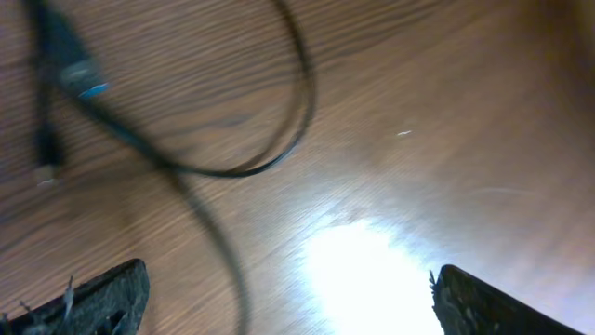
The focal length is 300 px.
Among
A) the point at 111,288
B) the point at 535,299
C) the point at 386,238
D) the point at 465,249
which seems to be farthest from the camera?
the point at 535,299

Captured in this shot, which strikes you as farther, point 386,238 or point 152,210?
point 386,238

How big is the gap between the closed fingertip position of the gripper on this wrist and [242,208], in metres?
0.083

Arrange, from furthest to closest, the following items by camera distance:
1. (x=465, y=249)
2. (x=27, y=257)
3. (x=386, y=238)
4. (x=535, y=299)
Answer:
(x=535, y=299), (x=465, y=249), (x=386, y=238), (x=27, y=257)

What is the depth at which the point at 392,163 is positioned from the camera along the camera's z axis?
0.212m

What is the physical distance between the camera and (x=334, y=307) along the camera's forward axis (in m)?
0.191

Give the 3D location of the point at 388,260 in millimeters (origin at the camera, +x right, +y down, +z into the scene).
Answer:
(64, 64, 208)

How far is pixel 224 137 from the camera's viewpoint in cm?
16.8

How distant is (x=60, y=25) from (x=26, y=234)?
0.311 feet

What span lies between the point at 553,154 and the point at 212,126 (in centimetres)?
31.4

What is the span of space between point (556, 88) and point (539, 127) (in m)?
0.048

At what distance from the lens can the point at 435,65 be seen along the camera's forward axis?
0.230 meters

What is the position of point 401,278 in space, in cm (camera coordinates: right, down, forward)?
(7.5, 7.8, 21.1)

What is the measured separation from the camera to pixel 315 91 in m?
0.191

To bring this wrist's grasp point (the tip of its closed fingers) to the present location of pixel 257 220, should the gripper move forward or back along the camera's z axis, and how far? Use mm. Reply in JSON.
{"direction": "forward", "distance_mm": 79}

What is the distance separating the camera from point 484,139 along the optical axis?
249mm

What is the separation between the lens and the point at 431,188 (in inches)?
8.85

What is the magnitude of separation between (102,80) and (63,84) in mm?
18

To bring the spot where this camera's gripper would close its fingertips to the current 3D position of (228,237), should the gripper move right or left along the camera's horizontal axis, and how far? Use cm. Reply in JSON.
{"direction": "left", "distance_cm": 3.7}

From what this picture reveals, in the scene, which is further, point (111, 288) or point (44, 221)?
point (44, 221)

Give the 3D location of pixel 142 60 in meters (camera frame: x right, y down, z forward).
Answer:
(-0.078, -0.055, 0.154)

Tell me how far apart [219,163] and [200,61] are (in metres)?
0.057

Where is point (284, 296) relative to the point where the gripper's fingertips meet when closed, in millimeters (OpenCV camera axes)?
(-6, 42, 84)

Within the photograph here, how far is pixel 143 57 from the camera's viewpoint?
0.154 metres

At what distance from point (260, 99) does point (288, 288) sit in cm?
11.4

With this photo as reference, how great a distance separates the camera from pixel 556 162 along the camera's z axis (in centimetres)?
28.6
